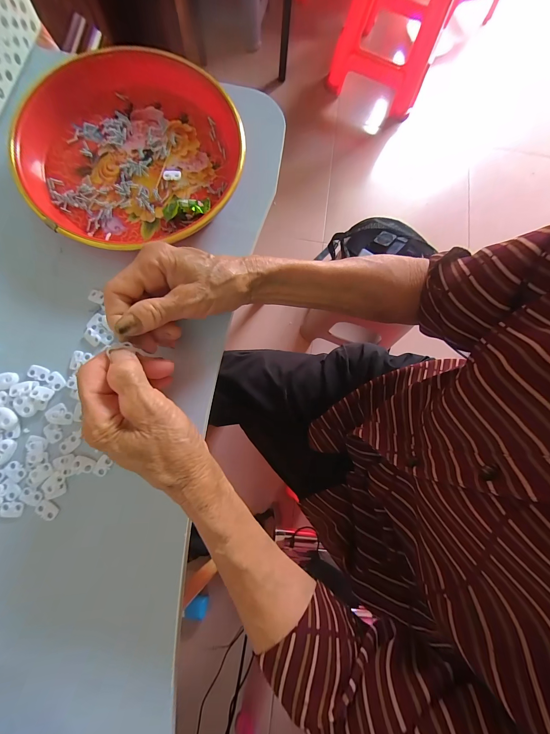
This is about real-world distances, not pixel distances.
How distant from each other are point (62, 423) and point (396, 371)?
1.285ft

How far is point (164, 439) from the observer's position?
0.177 meters

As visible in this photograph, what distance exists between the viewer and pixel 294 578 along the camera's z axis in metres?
0.214

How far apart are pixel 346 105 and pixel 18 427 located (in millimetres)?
1594

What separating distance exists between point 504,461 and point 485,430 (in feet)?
0.092

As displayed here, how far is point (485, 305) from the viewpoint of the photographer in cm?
24.7

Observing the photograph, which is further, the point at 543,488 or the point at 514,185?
the point at 514,185

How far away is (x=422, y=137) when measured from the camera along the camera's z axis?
169.9cm

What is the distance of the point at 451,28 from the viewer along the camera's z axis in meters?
1.365

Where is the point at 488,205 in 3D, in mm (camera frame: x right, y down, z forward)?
(1176, -893, 1510)

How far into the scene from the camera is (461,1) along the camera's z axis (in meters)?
1.283

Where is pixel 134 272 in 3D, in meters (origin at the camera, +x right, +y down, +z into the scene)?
(-0.104, -0.070, 0.199)

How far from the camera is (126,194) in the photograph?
0.911 ft

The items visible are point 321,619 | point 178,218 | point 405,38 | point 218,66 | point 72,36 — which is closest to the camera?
point 321,619

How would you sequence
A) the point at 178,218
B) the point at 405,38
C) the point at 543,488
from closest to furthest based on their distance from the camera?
1. the point at 543,488
2. the point at 178,218
3. the point at 405,38

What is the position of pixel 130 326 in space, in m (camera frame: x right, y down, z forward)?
(-0.104, -0.029, 0.194)

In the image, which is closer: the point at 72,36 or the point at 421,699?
the point at 421,699

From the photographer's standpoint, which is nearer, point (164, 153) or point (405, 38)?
point (164, 153)

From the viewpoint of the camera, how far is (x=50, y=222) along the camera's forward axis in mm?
247

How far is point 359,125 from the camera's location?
127.5 cm

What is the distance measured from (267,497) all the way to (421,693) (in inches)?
31.38

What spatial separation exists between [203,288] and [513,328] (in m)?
0.243

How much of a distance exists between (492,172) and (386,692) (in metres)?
1.993
